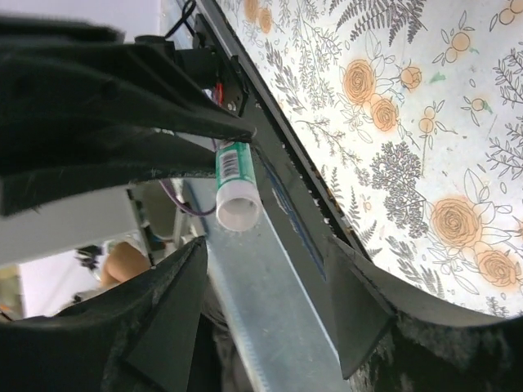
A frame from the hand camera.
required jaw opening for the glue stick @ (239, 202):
2 centimeters
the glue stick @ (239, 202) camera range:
15 centimeters
